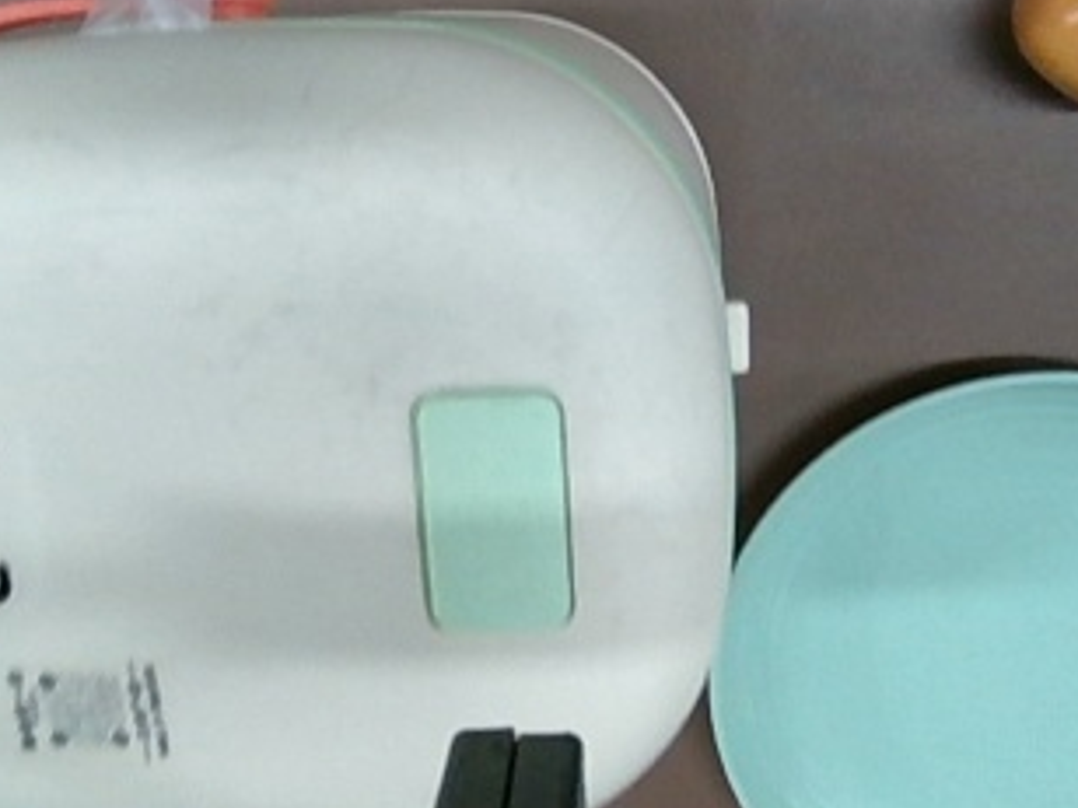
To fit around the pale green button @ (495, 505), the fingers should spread 2.6 cm.
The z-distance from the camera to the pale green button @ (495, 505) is 22.9 cm.
